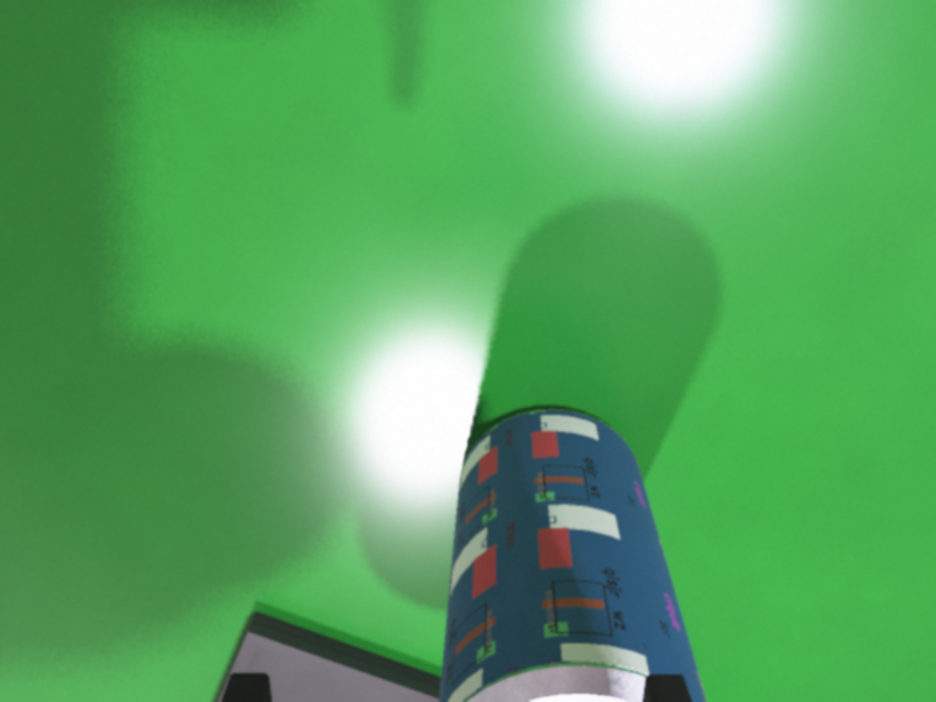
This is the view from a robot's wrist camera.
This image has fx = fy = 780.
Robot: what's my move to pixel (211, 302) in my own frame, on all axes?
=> left by 8.4 centimetres, then up by 2.5 centimetres, then forward by 14.5 centimetres
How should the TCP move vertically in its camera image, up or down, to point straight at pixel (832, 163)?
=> up
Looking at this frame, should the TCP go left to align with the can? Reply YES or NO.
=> NO
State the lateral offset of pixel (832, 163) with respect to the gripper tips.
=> right by 11.3 centimetres
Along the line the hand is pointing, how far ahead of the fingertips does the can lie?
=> 5.2 centimetres
